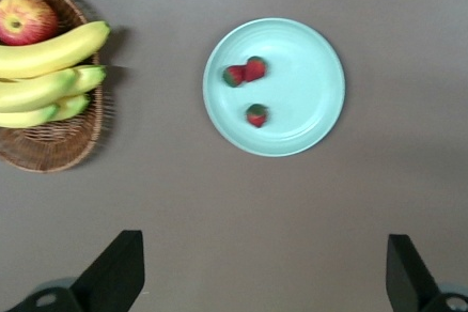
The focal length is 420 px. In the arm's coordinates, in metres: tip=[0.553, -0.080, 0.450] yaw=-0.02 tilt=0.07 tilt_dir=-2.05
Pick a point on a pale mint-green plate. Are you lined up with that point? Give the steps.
Pale mint-green plate: at (301, 89)
Spot straight below the gripper: (294, 98)
Offset right in the picture ≈ 0.011 m
Offset up in the picture ≈ 0.014 m
Picture right, in the arm's axes = (cos(yaw), sin(yaw)) = (cos(-0.02), sin(-0.02)) = (1.000, -0.020)
Picture up, in the arm's axes = (-sin(yaw), cos(yaw)) = (0.020, 1.000)
Move = offset right × picture right + offset up × picture up = 0.011 × (1.000, -0.020) + 0.014 × (0.020, 1.000) = (0.011, 0.014) m
New position = tip + move = (0.553, -0.080) + (0.011, 0.014) = (0.564, -0.066) m
Length of the move = √(0.011² + 0.014²) = 0.018 m
Lined up (within 0.02 m)? 0.018 < 0.02, so yes
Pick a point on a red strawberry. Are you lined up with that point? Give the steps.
Red strawberry: at (256, 113)
Spot straight below the gripper: (294, 98)
Offset right in the picture ≈ -0.054 m
Offset up in the picture ≈ -0.018 m
Picture right, in the arm's axes = (cos(yaw), sin(yaw)) = (cos(-0.02), sin(-0.02)) = (1.000, -0.020)
Picture up, in the arm's axes = (-sin(yaw), cos(yaw)) = (0.020, 1.000)
Move = offset right × picture right + offset up × picture up = -0.054 × (1.000, -0.020) + (-0.018) × (0.020, 1.000) = (-0.054, -0.017) m
New position = tip + move = (0.553, -0.080) + (-0.054, -0.017) = (0.499, -0.097) m
Length of the move = √((-0.054)² + (-0.017)²) = 0.057 m
Lined up (within 0.02 m)? 0.057 ≥ 0.02, so no
